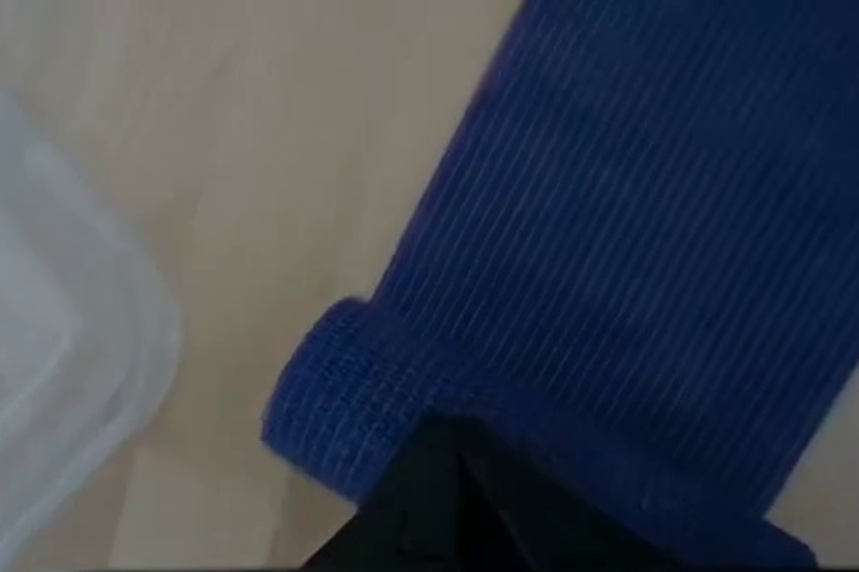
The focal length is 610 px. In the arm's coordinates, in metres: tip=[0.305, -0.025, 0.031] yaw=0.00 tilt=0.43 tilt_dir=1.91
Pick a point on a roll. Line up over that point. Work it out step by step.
Roll: at (340, 406)
Spot straight below the gripper: (465, 433)
Gap right in the picture ≈ -0.022 m
Gap up in the picture ≈ 0.008 m
Picture right, in the arm's axes = (cos(yaw), sin(yaw)) = (cos(0.00), sin(0.00)) = (1.000, 0.000)
Picture up, in the arm's axes = (-sin(yaw), cos(yaw)) = (0.000, 1.000)
Move = gap right × picture right + gap up × picture up = -0.022 × (1.000, 0.000) + 0.008 × (0.000, 1.000) = (-0.022, 0.008) m
Goal = tip + move = (0.305, -0.025) + (-0.022, 0.008) = (0.283, -0.017) m
Length of the move = √((-0.022)² + 0.008²) = 0.023 m
Lined up before the move (within 0.02 m)? 0.023 ≥ 0.02, so no
